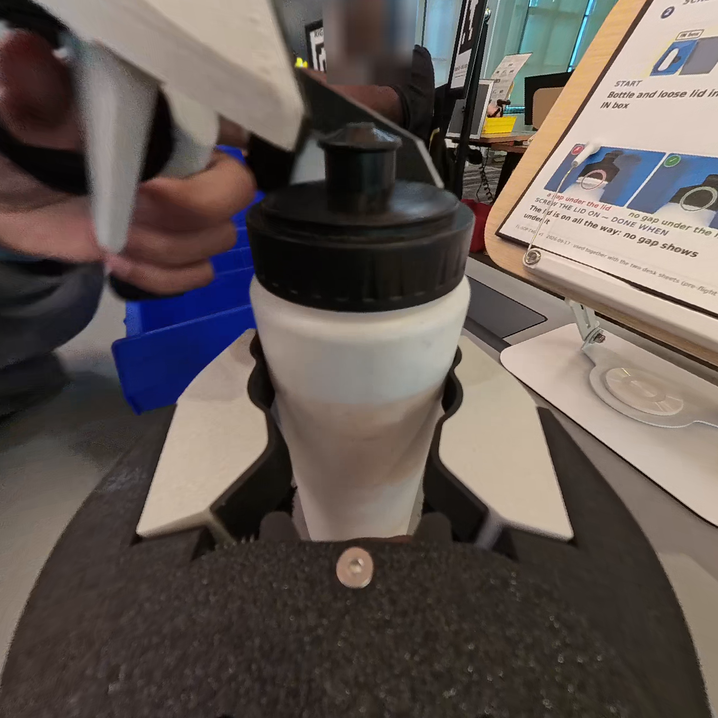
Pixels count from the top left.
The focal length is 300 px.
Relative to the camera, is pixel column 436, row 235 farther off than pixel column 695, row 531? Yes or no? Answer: no
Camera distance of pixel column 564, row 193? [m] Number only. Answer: 0.239
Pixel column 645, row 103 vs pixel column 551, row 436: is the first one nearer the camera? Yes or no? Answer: no
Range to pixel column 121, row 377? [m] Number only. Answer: 0.226
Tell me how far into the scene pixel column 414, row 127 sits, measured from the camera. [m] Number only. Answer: 1.040
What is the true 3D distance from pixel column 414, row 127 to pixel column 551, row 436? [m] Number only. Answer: 1.272
